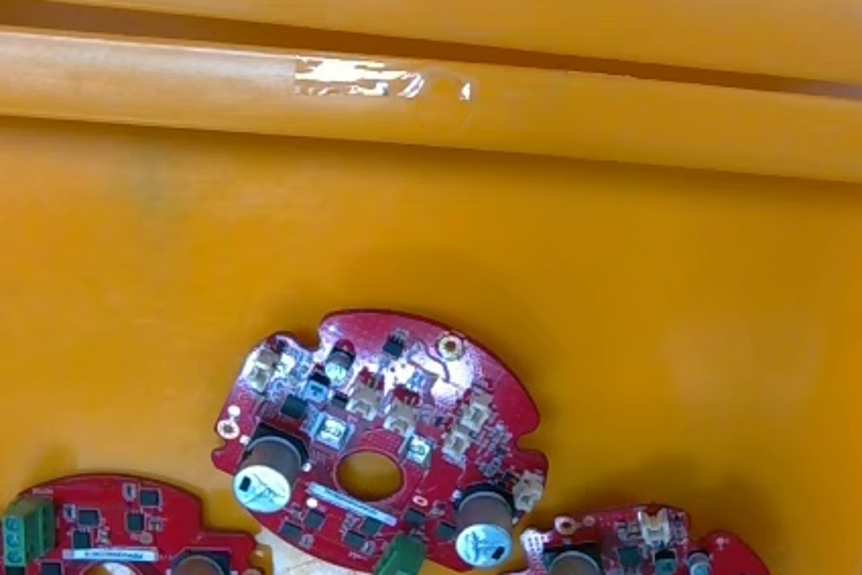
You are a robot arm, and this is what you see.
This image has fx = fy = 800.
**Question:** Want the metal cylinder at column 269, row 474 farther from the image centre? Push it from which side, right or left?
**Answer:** Right

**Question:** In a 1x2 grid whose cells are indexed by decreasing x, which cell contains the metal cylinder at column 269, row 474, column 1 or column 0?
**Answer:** Column 1

